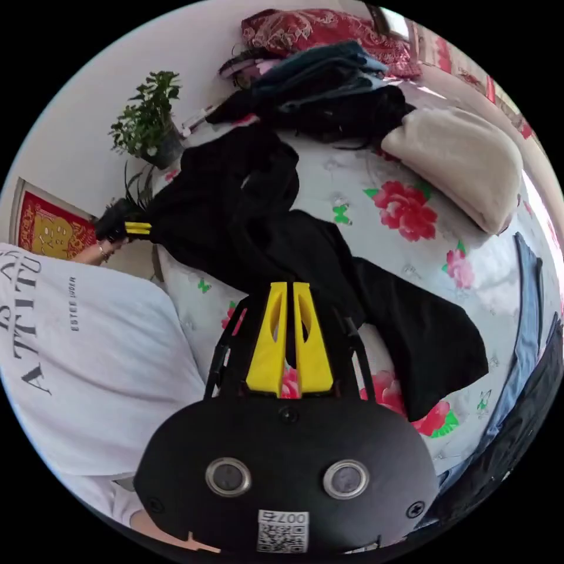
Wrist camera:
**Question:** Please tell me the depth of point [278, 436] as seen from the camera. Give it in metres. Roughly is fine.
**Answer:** It's roughly 0.04m from the lens.

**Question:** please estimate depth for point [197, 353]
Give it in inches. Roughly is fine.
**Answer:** I'd estimate 12in.

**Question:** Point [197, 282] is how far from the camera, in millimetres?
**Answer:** Roughly 351mm.

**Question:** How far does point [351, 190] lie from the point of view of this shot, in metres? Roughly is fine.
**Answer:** Its depth is about 0.28m.

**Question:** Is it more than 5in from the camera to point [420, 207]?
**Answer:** Yes

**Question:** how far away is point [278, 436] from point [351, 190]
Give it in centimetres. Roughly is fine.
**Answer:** Estimated: 37cm.

